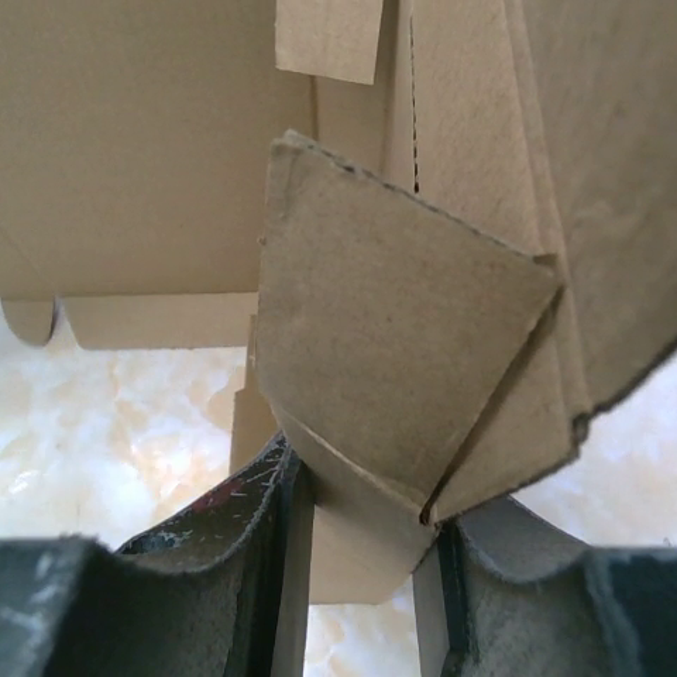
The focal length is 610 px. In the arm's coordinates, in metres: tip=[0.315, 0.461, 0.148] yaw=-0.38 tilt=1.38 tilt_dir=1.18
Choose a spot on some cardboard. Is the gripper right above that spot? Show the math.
Cardboard: pixel (62, 123)
Spot straight below the gripper: (350, 538)
Gap right in the picture ≈ -0.104 m
Gap up in the picture ≈ 0.110 m
Picture right, in the arm's axes = (cos(yaw), sin(yaw)) = (cos(-0.38), sin(-0.38)) = (0.929, -0.371)
Picture up, in the arm's axes = (-sin(yaw), cos(yaw)) = (0.371, 0.929)
Move = gap right × picture right + gap up × picture up = -0.104 × (0.929, -0.371) + 0.110 × (0.371, 0.929) = (-0.056, 0.141) m
Target = tip + move = (0.315, 0.461) + (-0.056, 0.141) = (0.259, 0.602) m
Distance to move = √((-0.056)² + 0.141²) = 0.152 m
Lined up (within 0.02 m)? 0.152 ≥ 0.02, so no
